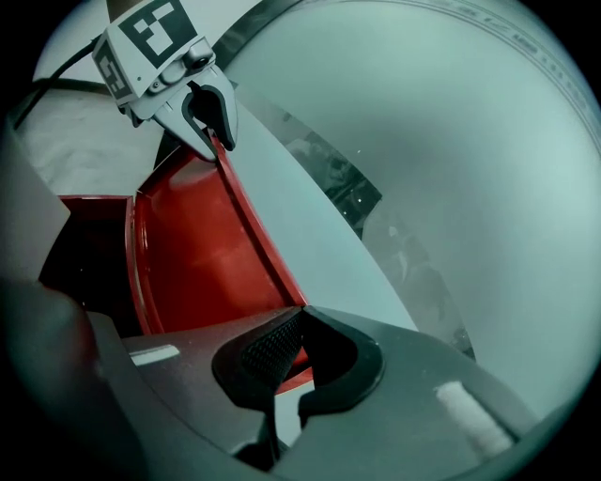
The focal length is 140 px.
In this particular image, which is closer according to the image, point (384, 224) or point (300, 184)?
point (384, 224)

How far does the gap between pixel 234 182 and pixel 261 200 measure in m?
0.059

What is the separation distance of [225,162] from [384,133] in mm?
182

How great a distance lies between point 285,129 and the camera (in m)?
0.178

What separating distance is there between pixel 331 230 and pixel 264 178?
0.422ft

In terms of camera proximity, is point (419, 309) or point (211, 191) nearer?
point (419, 309)

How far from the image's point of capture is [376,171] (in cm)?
12.2

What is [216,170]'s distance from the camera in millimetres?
155

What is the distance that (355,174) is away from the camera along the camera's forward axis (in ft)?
0.436

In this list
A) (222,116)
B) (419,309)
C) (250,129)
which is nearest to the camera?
(419,309)

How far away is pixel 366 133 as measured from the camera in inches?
4.82

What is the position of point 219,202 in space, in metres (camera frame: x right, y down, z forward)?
(-0.095, -0.040, 0.148)

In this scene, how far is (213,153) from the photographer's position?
144 millimetres

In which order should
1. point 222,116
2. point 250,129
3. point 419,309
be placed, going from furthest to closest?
point 250,129
point 222,116
point 419,309

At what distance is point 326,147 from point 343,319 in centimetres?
17.1

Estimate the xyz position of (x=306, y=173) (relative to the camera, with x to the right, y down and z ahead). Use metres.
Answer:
(0.006, -0.077, 0.162)

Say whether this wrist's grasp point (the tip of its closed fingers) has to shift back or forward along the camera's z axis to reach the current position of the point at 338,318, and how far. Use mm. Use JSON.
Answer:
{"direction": "back", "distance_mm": 26}

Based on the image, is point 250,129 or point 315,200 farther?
point 250,129

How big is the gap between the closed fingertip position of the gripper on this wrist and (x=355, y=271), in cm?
7.0

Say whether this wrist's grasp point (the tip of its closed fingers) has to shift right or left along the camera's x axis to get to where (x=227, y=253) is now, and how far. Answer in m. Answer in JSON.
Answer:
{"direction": "left", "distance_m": 0.069}

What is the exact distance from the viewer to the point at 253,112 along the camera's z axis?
0.717 ft

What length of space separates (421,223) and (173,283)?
0.914 ft

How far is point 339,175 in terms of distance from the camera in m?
0.141

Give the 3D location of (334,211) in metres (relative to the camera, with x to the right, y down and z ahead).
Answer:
(0.035, -0.027, 0.146)

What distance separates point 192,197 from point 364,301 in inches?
9.17

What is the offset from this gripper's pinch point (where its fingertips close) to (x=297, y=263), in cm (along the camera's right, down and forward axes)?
(0.1, -2.1, 6.4)

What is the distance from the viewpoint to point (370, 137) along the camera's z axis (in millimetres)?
121
